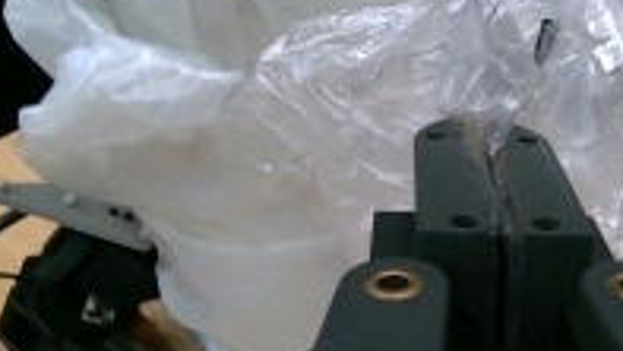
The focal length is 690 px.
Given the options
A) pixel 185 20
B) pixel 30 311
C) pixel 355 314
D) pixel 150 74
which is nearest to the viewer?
pixel 355 314

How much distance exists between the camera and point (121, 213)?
1.112ft

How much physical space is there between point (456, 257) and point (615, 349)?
0.023 metres

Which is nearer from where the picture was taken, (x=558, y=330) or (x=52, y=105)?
(x=558, y=330)

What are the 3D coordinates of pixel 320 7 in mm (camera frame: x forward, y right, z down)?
(357, 6, -87)

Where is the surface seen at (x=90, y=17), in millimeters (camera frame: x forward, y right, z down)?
(244, -73, -53)

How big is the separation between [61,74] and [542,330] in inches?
7.01

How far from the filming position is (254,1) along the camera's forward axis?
1.110 feet

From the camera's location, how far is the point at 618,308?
0.214ft

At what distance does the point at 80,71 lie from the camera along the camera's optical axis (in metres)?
0.209

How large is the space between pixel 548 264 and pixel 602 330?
0.014 metres

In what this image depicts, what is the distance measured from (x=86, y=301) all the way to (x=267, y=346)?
13.3cm

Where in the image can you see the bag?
(589, 33)

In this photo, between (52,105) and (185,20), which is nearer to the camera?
(52,105)

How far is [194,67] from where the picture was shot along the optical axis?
201mm

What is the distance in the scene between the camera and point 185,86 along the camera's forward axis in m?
0.195

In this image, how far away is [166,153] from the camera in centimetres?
22.0

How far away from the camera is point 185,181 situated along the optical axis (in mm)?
232
